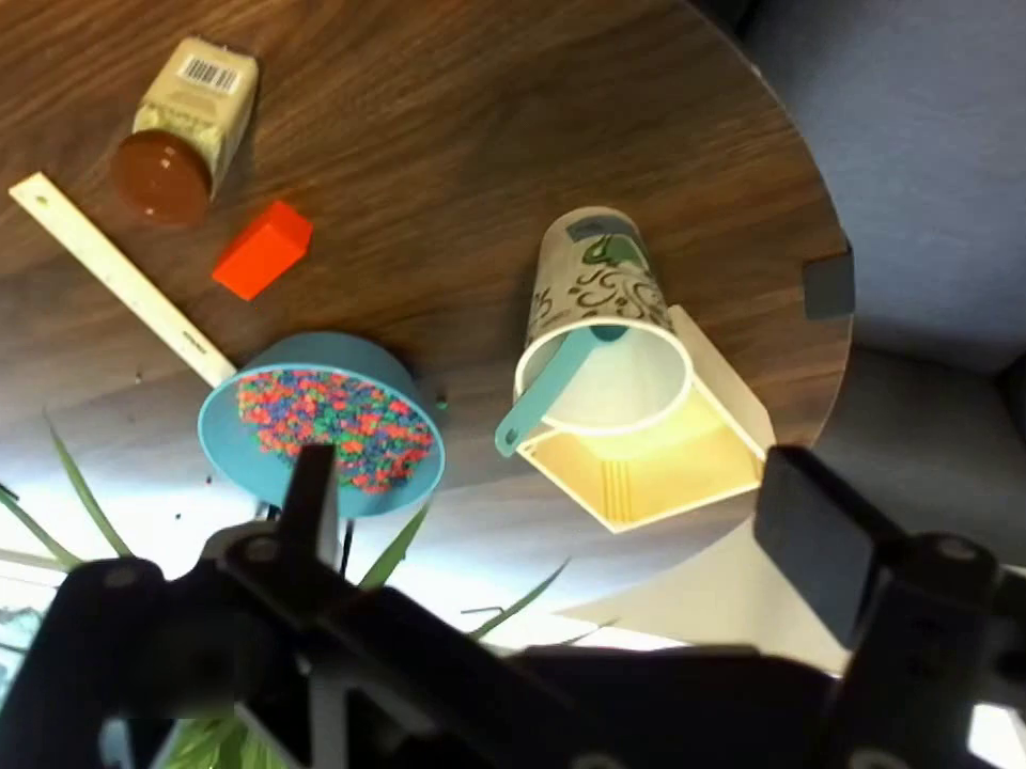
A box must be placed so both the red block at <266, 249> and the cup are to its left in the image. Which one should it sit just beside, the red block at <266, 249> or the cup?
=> The cup.
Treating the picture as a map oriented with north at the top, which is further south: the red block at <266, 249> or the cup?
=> The cup.
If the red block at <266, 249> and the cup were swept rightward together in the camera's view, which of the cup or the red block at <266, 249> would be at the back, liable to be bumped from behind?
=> The red block.
